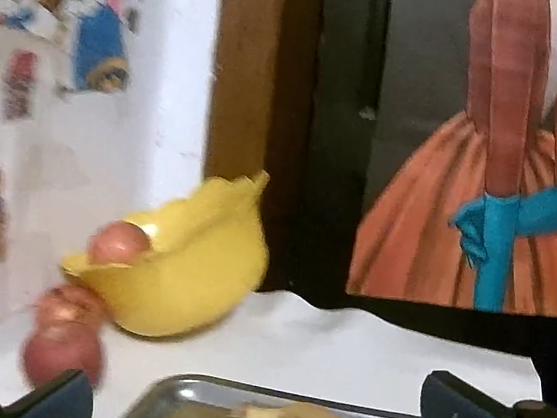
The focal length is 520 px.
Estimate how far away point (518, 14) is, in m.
0.731
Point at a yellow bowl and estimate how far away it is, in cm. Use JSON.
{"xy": [183, 282], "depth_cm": 43.6}
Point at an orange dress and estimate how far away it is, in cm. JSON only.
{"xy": [496, 81], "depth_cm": 76.9}
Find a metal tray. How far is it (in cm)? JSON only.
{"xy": [197, 394], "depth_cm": 40.4}
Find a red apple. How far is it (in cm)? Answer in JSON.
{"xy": [121, 244], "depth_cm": 49.6}
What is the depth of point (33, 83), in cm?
40.9
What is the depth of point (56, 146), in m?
0.464
